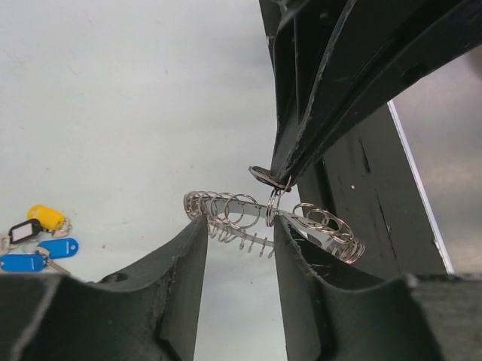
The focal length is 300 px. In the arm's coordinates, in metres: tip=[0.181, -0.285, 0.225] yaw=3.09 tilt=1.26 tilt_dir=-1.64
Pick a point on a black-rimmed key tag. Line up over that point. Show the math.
Black-rimmed key tag: pixel (28, 229)
Spot straight below the gripper: (238, 264)
Error right in the image ≈ -0.246 m
Error up in the image ≈ 0.039 m
Image right, in the arm's axes = (cos(yaw), sin(yaw)) = (cos(3.09), sin(3.09)) = (-0.999, 0.052)
Image up, in the arm's axes = (-sin(yaw), cos(yaw)) = (-0.052, -0.999)
Move = error right · image right + error up · image up = -0.246 · (-0.999, 0.052) + 0.039 · (-0.052, -0.999) = (0.244, -0.052) m
Target = tip + move = (0.181, -0.285) + (0.244, -0.052) = (0.425, -0.337) m
Distance to move = √(0.244² + (-0.052)²) = 0.249 m
Lined up before the move (within 0.02 m)? 0.249 ≥ 0.02, so no
